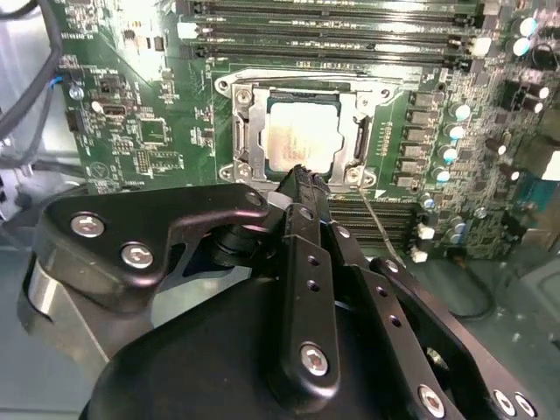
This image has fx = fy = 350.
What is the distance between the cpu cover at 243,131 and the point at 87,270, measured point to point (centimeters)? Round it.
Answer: 16
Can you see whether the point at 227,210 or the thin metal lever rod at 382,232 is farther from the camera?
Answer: thin metal lever rod at 382,232
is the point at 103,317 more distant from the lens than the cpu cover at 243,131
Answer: no
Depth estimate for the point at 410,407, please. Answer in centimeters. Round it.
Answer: 6
